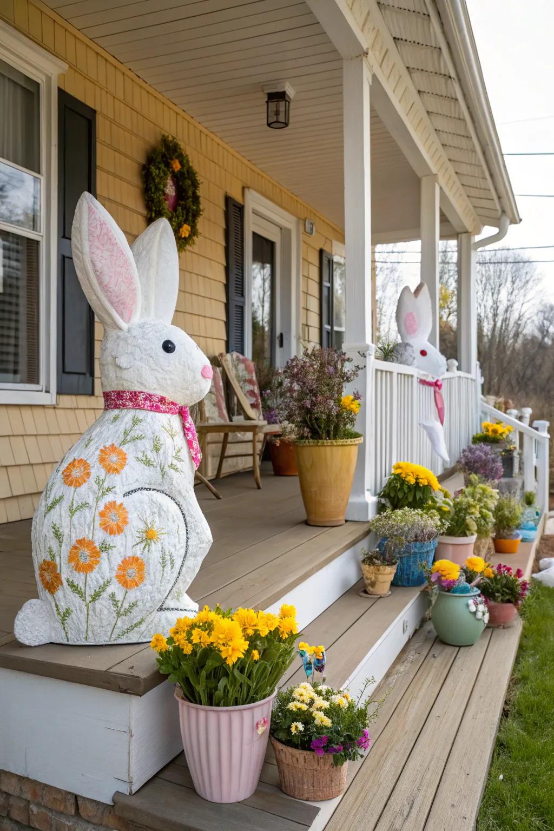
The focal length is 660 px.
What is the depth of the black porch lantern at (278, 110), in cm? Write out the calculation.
Endpoints: (278, 91), (278, 129)
True size: about 24.8 cm
Size in pixels = 129 - 91 = 38 px
Distance = focal length * true size / size in pixels = 660 * 24.8 / 38 = 430.7 cm
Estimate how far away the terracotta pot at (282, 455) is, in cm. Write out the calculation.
Endpoints: (280, 438), (286, 476)
True size: about 32.3 cm
Size in pixels = sqrt((286 - 280)^2 + (476 - 438)^2) = 38 px
Distance = focal length * true size / size in pixels = 660 * 32.3 / 38 = 561.0 cm
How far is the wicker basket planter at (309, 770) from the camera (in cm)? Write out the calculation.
Endpoints: (271, 744), (348, 766)
True size: about 18.8 cm
Size in pixels = sqrt((348 - 271)^2 + (766 - 744)^2) = 80 px
Distance = focal length * true size / size in pixels = 660 * 18.8 / 80 = 155.1 cm
